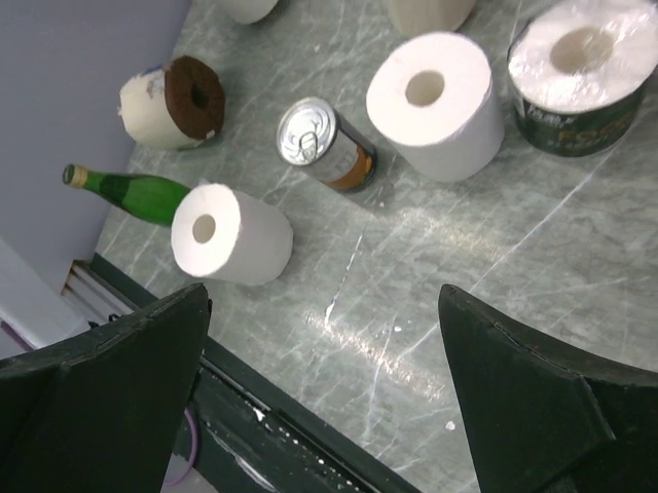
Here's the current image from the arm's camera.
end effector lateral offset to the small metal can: 17mm left
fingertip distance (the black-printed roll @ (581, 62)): 284mm
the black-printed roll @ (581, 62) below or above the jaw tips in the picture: above
